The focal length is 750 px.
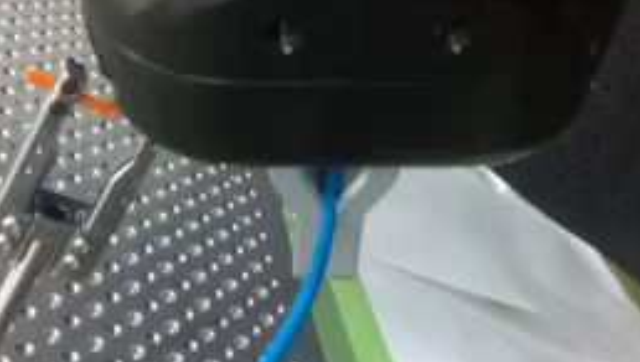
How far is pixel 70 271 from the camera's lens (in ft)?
0.682

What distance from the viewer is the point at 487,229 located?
2.305 feet

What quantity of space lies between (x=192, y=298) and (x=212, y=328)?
0.065ft

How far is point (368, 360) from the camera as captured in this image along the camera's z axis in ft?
1.419

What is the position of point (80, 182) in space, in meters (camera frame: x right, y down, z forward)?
(-0.131, 0.001, 0.406)

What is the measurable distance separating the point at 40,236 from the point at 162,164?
0.262 m

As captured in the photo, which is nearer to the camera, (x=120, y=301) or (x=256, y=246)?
(x=120, y=301)

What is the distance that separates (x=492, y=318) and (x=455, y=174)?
0.756 feet

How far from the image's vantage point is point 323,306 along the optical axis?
0.446m

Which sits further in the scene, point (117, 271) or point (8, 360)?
point (117, 271)

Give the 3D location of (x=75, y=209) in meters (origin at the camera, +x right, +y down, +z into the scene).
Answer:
(-0.068, 0.008, 0.205)

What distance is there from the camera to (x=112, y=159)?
436mm

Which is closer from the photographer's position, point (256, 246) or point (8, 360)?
point (8, 360)

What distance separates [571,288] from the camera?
0.701 meters

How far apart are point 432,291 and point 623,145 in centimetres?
34.6

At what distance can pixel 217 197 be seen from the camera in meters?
0.469

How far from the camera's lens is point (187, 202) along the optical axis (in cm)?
44.9
